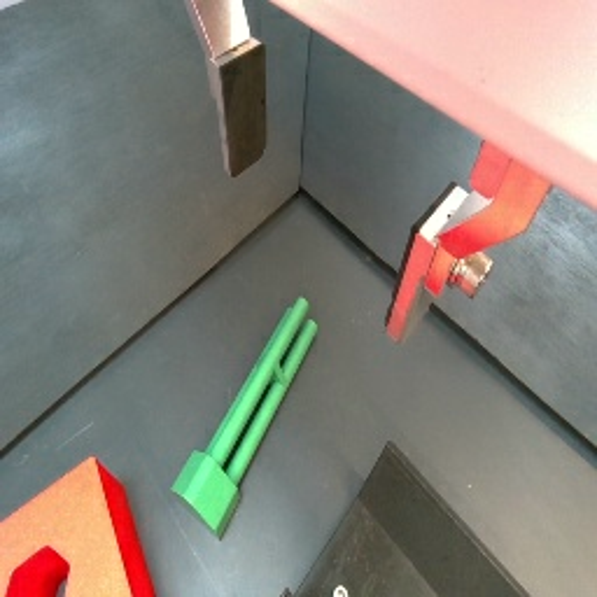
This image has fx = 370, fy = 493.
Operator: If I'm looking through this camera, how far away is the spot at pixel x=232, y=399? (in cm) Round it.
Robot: About 30 cm.
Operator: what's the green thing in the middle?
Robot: a block with two long parallel rods
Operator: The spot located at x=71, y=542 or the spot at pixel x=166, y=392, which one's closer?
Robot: The spot located at x=71, y=542.
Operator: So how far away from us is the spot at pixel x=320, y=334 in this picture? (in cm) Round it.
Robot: About 33 cm.
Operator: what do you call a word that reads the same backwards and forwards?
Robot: a palindrome
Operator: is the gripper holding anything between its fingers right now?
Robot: no, it's empty
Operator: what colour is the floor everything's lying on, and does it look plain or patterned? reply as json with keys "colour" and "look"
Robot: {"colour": "dark grey", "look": "plain"}
